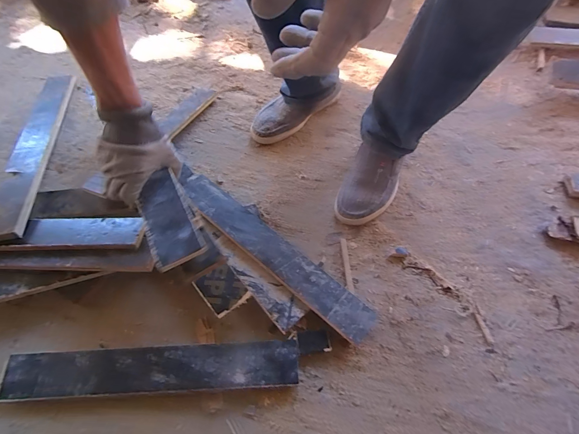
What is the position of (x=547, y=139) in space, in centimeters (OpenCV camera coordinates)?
(58.0, -17.5, 67.4)

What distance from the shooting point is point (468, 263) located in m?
0.54

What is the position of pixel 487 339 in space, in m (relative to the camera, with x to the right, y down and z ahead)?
(0.312, 0.192, 0.472)

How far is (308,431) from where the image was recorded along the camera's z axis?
0.42 m

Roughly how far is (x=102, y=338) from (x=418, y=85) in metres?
0.61

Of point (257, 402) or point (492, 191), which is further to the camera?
point (492, 191)

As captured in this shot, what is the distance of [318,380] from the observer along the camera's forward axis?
1.469 feet

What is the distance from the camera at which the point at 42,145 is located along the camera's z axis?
63.9cm

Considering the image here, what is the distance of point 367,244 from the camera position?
564mm

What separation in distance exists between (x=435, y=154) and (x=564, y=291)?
1.117 feet

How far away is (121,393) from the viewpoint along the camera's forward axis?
1.410 feet

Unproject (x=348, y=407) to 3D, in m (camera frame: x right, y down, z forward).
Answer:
(0.085, 0.273, 0.430)

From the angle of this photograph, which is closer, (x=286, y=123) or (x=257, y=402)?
(x=257, y=402)

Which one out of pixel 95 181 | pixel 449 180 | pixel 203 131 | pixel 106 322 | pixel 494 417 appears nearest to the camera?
pixel 494 417

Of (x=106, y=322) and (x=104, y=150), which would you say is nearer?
(x=104, y=150)

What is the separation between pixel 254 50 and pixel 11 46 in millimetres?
785

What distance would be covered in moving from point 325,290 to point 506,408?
299 mm

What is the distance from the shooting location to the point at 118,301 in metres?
0.51

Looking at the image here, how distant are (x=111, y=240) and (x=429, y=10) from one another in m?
0.59

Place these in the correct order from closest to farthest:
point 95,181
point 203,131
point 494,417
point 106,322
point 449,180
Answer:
point 494,417, point 106,322, point 95,181, point 449,180, point 203,131

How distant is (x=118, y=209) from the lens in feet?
1.95

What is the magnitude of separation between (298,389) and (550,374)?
14.92 inches

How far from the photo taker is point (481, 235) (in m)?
0.56
